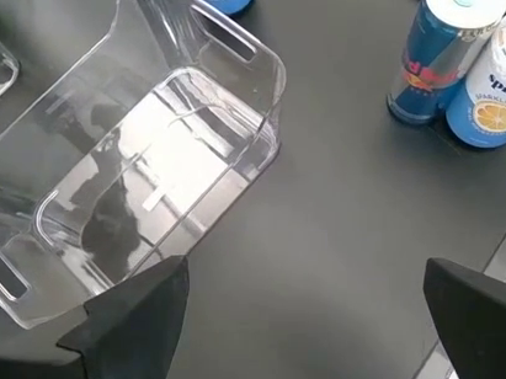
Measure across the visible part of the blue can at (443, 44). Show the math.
Actual size ≈ 5.1 cm
Opposite edges: (408, 32), (477, 57)
Size in pixels = √((477 - 408)² + (57 - 32)²) = 73 px
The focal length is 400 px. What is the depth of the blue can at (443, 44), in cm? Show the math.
Depth = focal length × actual size / size in pixels = 400 × 5.1 / 73 = 27.9 cm
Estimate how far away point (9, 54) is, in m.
0.451
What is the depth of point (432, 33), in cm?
26.7
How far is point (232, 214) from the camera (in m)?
0.374
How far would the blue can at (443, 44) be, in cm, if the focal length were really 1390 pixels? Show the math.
Depth = focal length × actual size / size in pixels = 1390 × 5.1 / 73 = 97.1 cm
